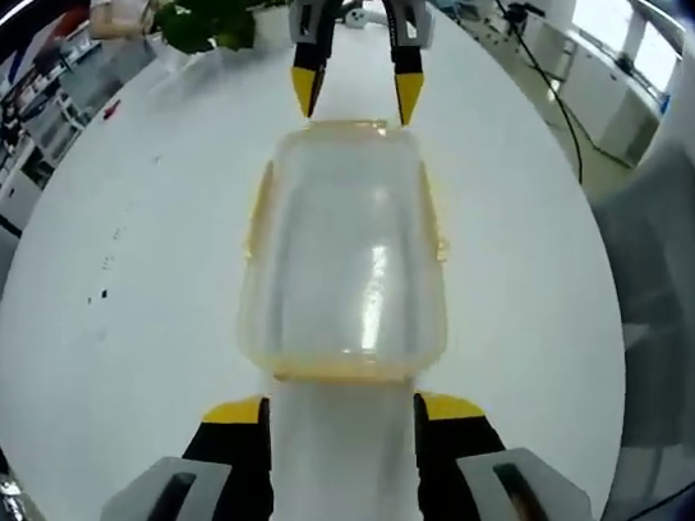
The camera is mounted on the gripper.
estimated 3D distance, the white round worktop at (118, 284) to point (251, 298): 18 centimeters.
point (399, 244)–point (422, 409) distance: 16 centimeters.
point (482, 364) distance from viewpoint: 18 centimeters.
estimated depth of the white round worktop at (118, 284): 22 centimeters.
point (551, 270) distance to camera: 21 centimeters.
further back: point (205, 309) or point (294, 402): Point (205, 309).
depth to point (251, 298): 21 centimeters.
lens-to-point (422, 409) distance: 9 centimeters.
